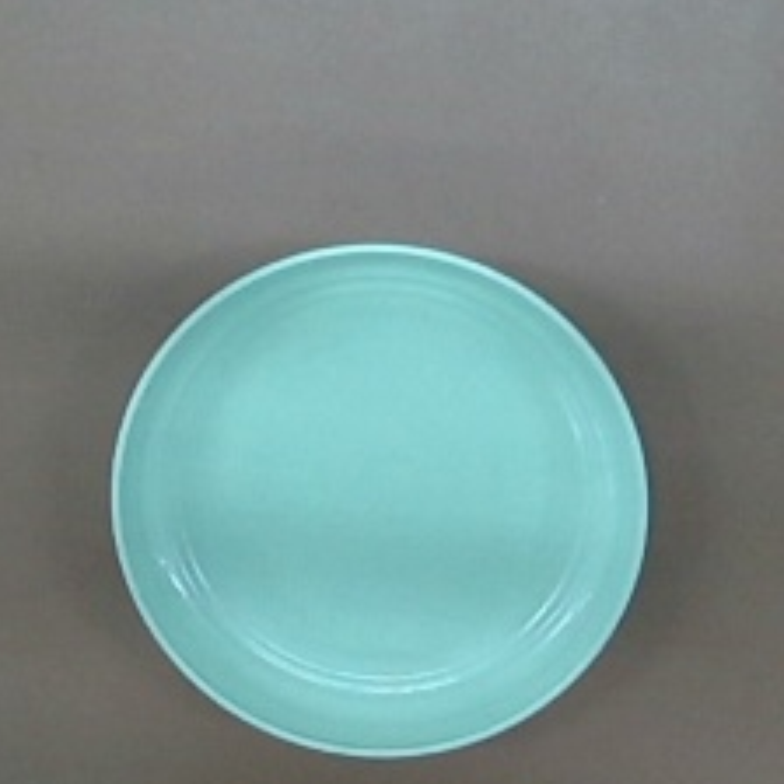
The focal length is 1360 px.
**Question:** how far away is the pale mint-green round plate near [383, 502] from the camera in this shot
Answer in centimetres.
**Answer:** The pale mint-green round plate near [383, 502] sits about 52.1 cm away.

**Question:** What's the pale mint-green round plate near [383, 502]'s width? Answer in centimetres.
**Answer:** Approximately 19.7 cm.

